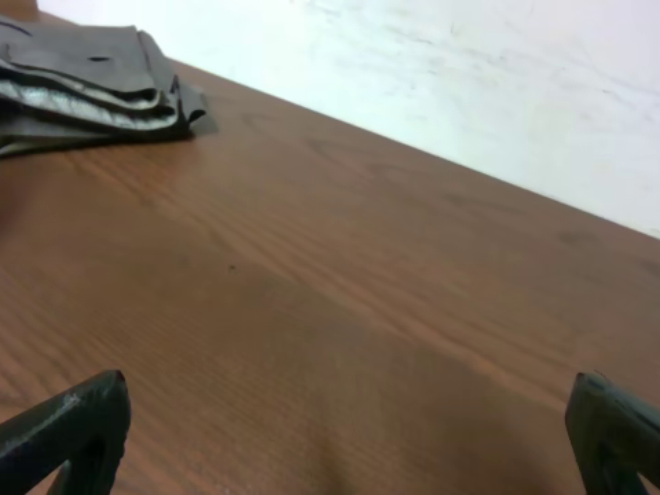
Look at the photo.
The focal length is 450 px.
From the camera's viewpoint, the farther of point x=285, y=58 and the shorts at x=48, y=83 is point x=285, y=58.
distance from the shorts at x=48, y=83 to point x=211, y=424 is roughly 37.7 cm
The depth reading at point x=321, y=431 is 26.8 cm.
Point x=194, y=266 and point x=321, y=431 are 17.4 cm apart.
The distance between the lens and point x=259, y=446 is 25.5 cm.
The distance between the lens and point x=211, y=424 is 26.2 cm.
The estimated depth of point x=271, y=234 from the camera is 41.8 cm.
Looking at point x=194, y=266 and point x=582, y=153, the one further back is point x=582, y=153.
